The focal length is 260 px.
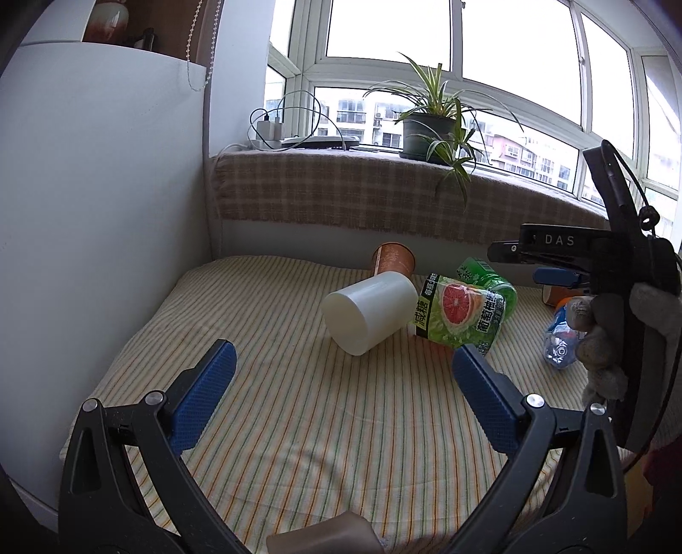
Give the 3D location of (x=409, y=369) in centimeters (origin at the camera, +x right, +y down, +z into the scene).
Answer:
(7.2, 10.5, 26.0)

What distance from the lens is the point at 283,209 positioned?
470 millimetres

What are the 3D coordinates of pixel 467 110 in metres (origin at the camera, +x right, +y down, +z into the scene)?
(0.279, -0.356, 0.456)

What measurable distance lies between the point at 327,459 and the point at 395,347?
0.156 meters

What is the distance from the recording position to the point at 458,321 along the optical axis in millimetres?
248

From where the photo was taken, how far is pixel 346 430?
194 millimetres

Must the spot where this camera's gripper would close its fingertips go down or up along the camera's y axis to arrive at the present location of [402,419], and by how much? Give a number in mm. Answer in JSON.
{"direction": "down", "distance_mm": 98}

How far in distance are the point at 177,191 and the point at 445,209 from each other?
1.572ft

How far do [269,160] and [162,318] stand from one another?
0.320m

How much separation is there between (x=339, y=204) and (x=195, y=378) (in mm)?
418

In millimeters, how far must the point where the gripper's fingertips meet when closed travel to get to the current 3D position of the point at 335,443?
118

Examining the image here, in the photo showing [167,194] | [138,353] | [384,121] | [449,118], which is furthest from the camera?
[384,121]

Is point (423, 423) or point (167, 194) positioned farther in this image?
point (167, 194)

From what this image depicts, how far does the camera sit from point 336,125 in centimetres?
108.0

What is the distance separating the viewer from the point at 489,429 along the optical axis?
6.6 cm

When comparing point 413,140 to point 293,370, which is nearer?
point 293,370

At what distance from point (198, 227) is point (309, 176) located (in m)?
0.245

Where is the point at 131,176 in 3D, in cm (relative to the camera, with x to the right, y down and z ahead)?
(-29.0, -13.0, 25.9)

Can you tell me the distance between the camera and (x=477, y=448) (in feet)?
0.553

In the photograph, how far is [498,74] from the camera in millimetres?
835

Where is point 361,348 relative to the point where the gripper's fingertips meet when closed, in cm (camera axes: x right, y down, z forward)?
(2.0, 4.5, 13.0)

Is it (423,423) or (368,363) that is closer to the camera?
(423,423)

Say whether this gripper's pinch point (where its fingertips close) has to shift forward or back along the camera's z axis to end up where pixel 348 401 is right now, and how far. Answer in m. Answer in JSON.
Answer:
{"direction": "forward", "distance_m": 0.092}

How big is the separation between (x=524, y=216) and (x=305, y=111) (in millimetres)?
984

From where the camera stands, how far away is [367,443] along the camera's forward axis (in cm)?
18.2

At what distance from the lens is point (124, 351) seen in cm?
22.0

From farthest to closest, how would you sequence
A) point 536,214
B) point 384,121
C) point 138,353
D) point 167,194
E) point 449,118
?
point 384,121
point 449,118
point 536,214
point 167,194
point 138,353
